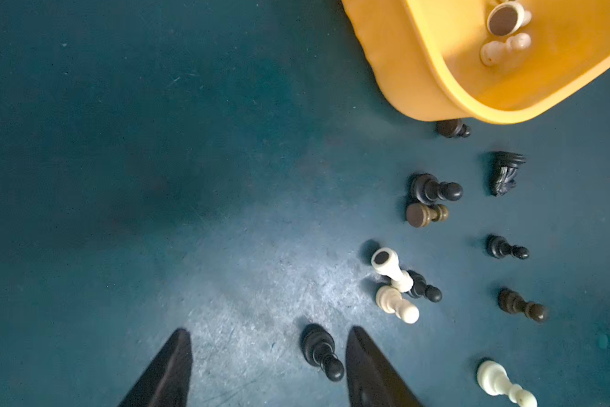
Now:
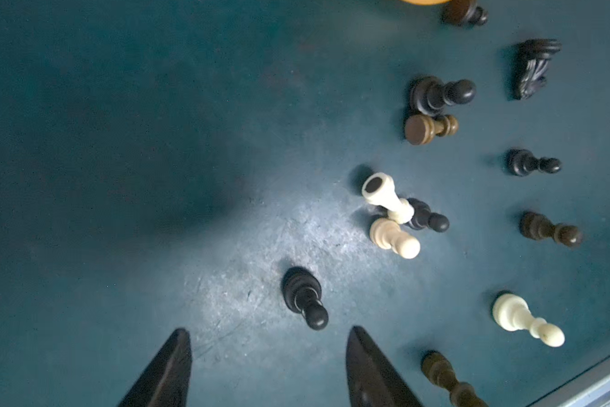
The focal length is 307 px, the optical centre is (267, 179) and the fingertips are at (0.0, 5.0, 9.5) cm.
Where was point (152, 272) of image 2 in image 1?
[194, 319]
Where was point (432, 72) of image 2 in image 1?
[428, 170]
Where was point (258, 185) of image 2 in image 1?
[288, 250]
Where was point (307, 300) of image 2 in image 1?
[325, 354]
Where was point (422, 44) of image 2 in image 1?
[421, 148]
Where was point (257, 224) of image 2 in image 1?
[284, 284]
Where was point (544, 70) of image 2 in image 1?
[513, 175]
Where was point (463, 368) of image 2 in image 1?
out of view
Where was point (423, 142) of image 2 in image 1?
[421, 225]
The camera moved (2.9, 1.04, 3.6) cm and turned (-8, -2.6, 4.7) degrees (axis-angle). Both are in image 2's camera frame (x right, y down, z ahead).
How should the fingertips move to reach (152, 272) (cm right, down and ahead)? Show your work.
Match in image 1: (194, 319)
Lens distortion: small
Corrected for the turn = (194, 319) rotated by (8, 2.6, -4.7) degrees = (221, 274)
Disparity in x = 221 − 152 = 69 px
Pixels from centre = 221 − 267 = -46 px
Depth = (focal length × move right − pixels from centre × move ahead) ÷ disparity = (307 × 2.9 − (-46) × 3.6) ÷ 69 = (890.3 − (-165.6)) ÷ 69 = 1055.9 ÷ 69 = 15.3 cm
Right of the camera ≈ -5.8 cm
Down from the camera ≈ 4.4 cm
From the fingertips = (right, down, depth) − fingertips = (-5.8, 4.4, 15.3) − (0.0, 5.0, 9.5) = (-5.8, -0.6, 5.8) cm
Would closing now pinch that exact spot? no
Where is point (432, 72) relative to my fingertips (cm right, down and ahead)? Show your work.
Match in image 1: (428, 170)
Lens distortion: small, but non-square pixels can throw off triangulation
Estimated depth ≈ 17.1 cm
Right of the camera ≈ 9.3 cm
Down from the camera ≈ -5.6 cm
From the fingertips = (right, down, depth) − fingertips = (9.3, -5.6, 17.1) − (0.0, 5.0, 9.5) = (9.3, -10.6, 7.6) cm
Would closing now pinch that exact spot? no
